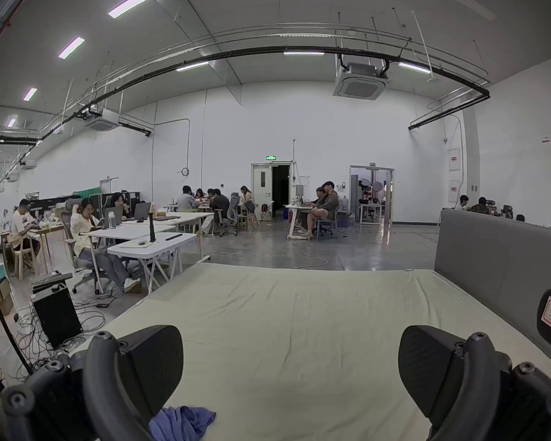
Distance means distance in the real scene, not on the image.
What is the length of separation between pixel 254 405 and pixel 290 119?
7.69 m

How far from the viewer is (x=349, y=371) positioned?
535 mm

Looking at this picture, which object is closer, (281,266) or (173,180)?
(281,266)

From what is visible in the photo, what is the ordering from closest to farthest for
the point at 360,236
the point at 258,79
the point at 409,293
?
1. the point at 409,293
2. the point at 360,236
3. the point at 258,79

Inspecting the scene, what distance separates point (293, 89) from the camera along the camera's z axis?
21.958 ft

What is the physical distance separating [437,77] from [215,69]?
22.856ft

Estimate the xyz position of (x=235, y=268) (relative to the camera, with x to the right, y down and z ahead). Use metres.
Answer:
(-0.305, 0.366, 1.528)

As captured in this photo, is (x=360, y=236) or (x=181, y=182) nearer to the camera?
(x=360, y=236)

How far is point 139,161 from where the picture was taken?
25.044 ft

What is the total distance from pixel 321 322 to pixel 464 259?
1.05 m

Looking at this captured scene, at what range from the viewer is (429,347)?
71mm

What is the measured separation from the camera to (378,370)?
1.690ft

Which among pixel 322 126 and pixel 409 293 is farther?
pixel 322 126

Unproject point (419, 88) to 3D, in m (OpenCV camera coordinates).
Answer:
(5.224, -5.008, 5.403)

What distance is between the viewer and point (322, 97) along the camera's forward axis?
21.704ft

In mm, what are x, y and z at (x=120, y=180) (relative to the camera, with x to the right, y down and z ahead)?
(-7178, -1915, 7785)

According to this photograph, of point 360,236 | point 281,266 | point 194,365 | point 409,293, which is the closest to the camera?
point 194,365

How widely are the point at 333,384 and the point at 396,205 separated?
7.69 meters

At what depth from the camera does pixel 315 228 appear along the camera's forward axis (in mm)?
5052

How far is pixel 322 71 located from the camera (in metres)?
5.78

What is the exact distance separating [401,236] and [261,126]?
19.302ft

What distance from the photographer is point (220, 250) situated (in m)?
3.72

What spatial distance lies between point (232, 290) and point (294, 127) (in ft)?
22.62
